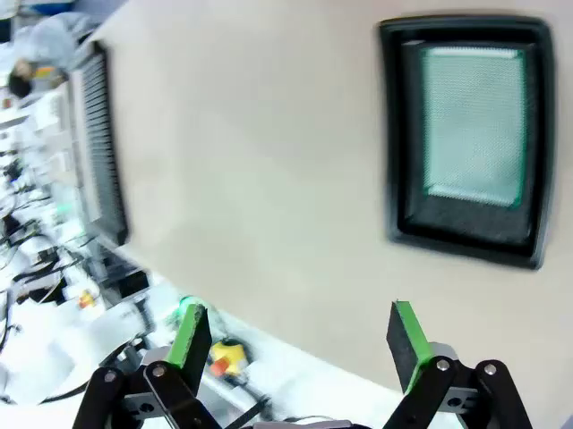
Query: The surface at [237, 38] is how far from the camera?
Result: approx. 0.343 m
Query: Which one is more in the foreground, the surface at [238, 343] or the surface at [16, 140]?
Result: the surface at [238, 343]
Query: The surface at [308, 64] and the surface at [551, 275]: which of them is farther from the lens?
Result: the surface at [308, 64]
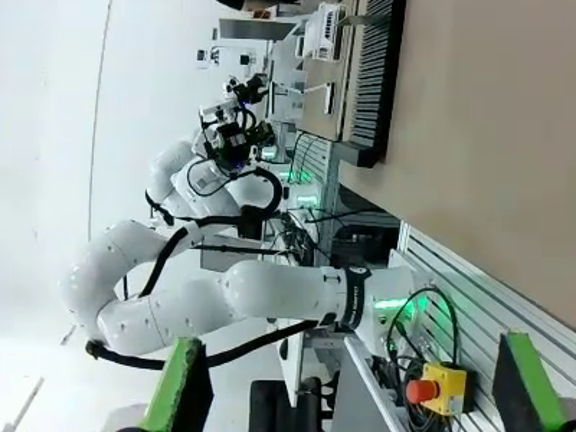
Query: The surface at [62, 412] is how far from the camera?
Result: approx. 3.461 m
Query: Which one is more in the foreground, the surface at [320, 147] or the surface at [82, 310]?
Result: the surface at [82, 310]
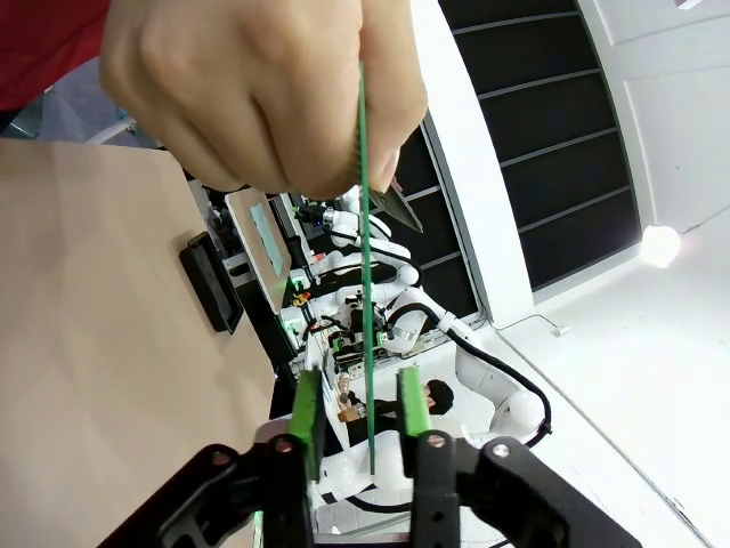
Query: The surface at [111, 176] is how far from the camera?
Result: approx. 0.512 m
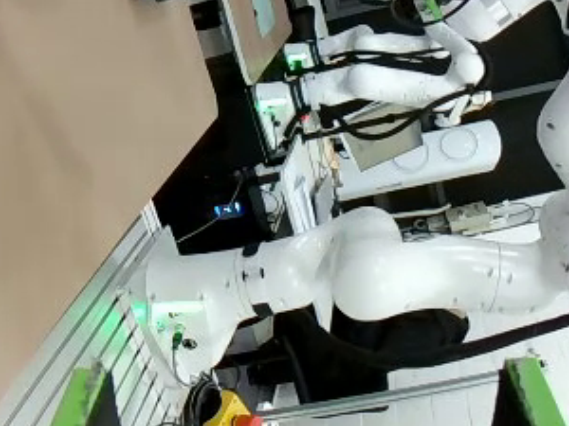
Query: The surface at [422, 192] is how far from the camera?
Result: approx. 5.265 m
